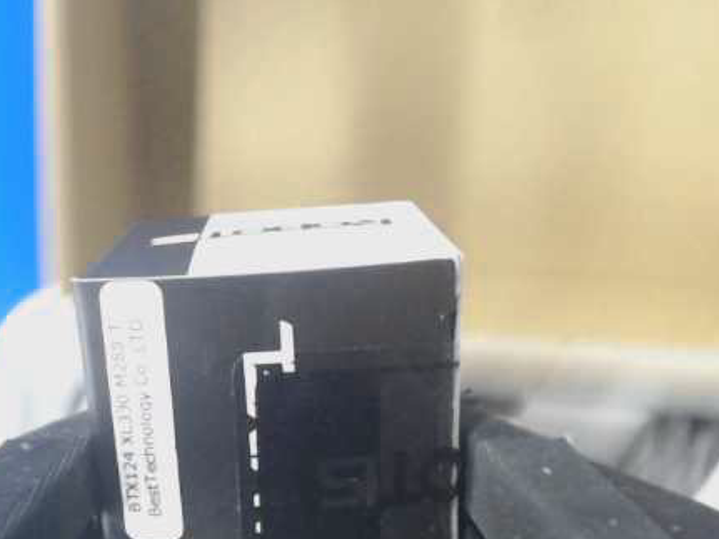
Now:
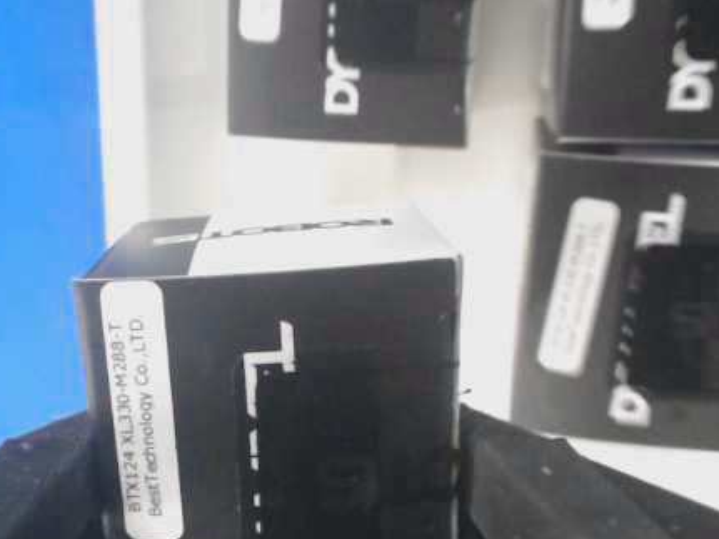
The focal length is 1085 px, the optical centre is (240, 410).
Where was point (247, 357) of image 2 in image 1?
moved
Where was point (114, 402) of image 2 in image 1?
moved
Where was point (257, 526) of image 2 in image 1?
moved
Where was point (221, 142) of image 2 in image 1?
hidden
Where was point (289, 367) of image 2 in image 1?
moved
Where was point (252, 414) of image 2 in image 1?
moved
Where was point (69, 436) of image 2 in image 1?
on the gripper
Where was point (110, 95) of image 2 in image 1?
hidden
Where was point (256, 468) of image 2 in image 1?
moved
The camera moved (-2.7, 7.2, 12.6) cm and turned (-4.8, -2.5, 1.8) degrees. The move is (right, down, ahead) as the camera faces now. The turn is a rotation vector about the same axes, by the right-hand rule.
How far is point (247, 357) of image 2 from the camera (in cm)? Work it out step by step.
In image 1: it moved, so can't triangulate
Depth by eye ≈ 12.0 cm
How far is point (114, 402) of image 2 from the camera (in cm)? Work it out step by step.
In image 1: it moved, so can't triangulate
Depth by eye ≈ 12.5 cm
